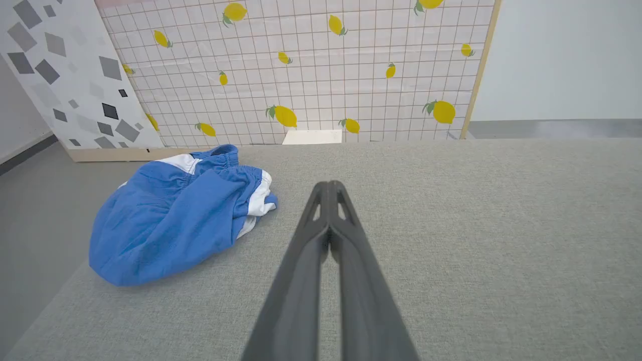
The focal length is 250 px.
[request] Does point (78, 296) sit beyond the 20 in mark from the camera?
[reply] no
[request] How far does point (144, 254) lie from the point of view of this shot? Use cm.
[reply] Somewhere near 22.2 cm.
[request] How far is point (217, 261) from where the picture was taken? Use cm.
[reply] Roughly 25.9 cm from the viewpoint.
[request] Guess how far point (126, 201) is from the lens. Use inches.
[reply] Around 10.3 in.
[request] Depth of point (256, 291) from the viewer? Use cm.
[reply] Close to 22.9 cm.
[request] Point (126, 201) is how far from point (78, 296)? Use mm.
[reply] Best guess: 114 mm.
